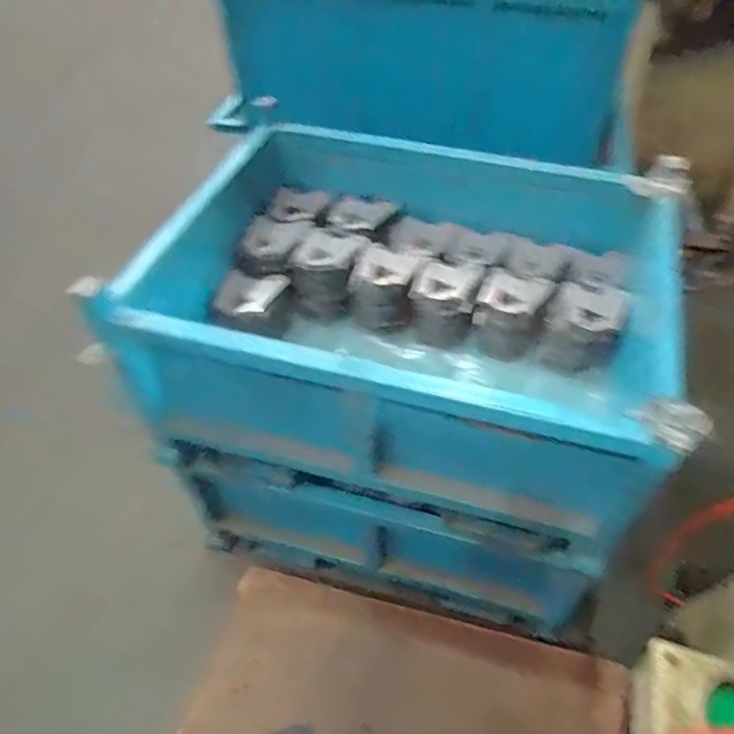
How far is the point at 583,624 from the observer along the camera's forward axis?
53.63 inches

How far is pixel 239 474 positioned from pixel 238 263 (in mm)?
456

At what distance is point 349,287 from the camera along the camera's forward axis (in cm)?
122.2

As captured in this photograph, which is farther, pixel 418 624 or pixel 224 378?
pixel 418 624

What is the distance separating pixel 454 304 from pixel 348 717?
2.896 feet

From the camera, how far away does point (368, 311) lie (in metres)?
1.233

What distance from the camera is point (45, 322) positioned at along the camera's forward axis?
877mm

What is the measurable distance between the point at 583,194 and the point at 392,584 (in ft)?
3.365

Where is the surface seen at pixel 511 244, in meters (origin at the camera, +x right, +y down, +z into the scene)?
(0.338, -0.284, 1.315)

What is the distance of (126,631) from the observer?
4.263 ft

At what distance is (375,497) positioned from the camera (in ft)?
4.358

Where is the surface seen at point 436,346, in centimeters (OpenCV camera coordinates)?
(15.9, -4.6, 127.3)

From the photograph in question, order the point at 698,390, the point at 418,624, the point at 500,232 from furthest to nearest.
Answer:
the point at 698,390 → the point at 500,232 → the point at 418,624

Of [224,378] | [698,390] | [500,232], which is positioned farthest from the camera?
[698,390]

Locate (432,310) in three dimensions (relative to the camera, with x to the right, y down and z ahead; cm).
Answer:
(14.3, -12.0, 121.2)

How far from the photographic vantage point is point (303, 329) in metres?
1.300

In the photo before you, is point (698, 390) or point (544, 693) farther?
point (698, 390)

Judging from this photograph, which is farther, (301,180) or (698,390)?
(698,390)

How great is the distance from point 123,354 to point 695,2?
6.384 feet

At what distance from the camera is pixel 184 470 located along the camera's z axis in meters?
1.231

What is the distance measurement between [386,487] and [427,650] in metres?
0.362

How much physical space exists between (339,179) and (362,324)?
14.61 inches

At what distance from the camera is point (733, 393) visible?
6.951ft
